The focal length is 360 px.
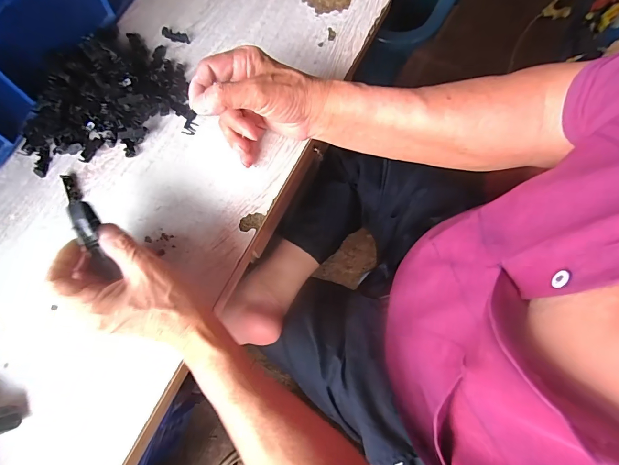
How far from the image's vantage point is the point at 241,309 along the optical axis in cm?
51.9

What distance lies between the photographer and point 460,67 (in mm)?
1401

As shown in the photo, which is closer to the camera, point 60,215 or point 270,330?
point 60,215

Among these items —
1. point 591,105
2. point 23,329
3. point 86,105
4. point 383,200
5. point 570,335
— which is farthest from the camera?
point 383,200

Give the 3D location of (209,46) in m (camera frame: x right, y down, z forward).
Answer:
(-0.121, -0.221, 0.431)

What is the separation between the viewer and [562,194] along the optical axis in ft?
0.860

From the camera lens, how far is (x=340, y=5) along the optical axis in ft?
1.510

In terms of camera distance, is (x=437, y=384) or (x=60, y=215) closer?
(x=437, y=384)

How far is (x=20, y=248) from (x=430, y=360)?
0.420 metres

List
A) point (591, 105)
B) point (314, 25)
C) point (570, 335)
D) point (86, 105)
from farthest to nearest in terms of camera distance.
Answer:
point (314, 25), point (86, 105), point (591, 105), point (570, 335)

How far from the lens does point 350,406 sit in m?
0.474

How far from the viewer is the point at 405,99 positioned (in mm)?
338

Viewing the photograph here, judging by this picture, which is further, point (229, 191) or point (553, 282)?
point (229, 191)

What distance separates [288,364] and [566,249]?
0.421 meters

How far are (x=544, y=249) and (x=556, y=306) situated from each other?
0.039m

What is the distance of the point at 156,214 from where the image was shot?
1.231ft

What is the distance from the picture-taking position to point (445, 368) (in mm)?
318

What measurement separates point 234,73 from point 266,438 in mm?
320

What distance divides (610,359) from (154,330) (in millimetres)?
287

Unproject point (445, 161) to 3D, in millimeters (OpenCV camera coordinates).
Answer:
(139, -72, 381)

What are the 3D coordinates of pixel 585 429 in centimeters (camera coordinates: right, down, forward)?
(11.6, 8.4, 15.8)

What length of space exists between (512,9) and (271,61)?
153.5 cm

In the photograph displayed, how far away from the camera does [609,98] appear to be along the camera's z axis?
0.903 ft
